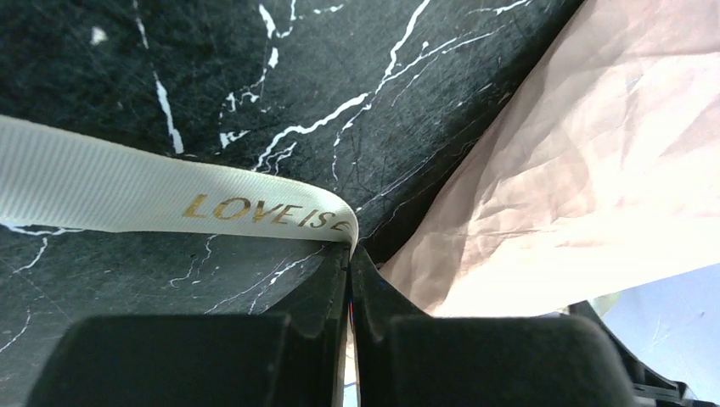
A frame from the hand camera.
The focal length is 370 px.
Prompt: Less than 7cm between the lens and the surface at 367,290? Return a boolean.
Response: false

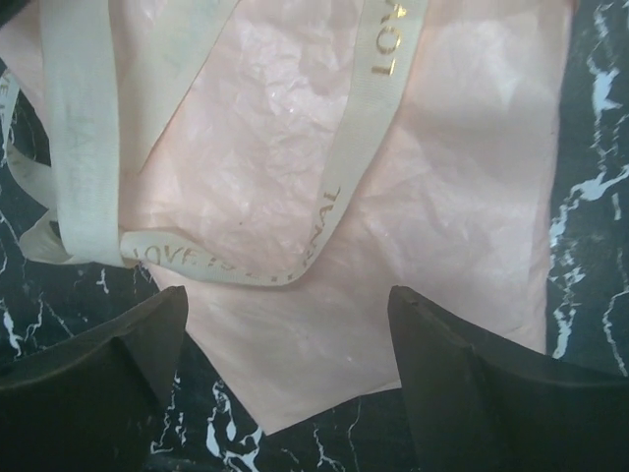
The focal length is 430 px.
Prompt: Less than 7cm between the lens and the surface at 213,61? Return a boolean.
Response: false

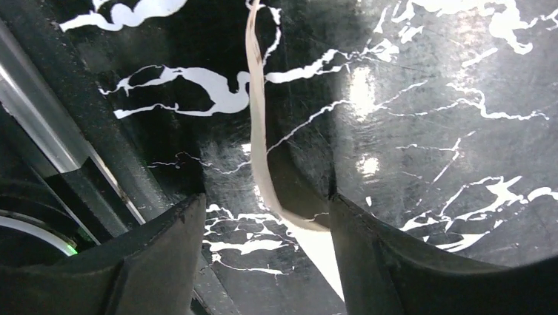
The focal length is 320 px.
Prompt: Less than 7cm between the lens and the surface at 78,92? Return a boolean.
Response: false

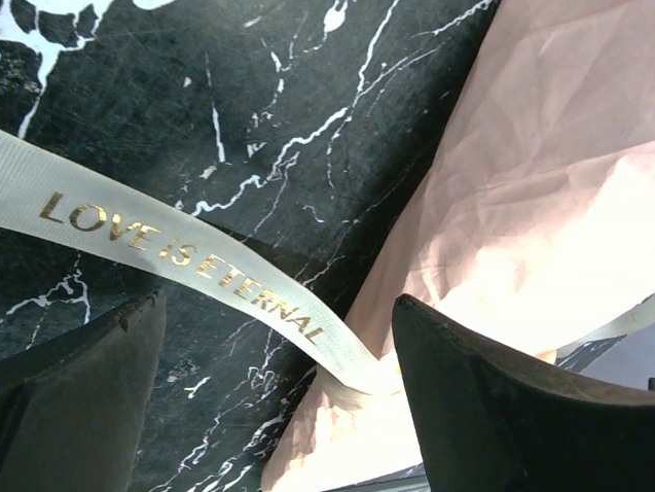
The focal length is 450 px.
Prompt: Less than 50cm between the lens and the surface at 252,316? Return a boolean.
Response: true

